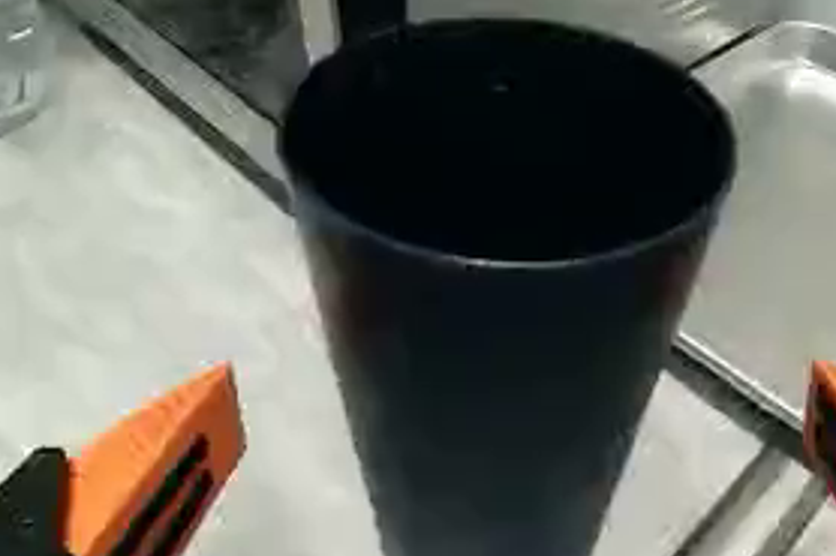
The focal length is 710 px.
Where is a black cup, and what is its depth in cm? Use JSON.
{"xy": [506, 184], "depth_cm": 19.2}
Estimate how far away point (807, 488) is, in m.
0.26
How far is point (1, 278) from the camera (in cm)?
32.8
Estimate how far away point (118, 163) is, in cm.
39.2
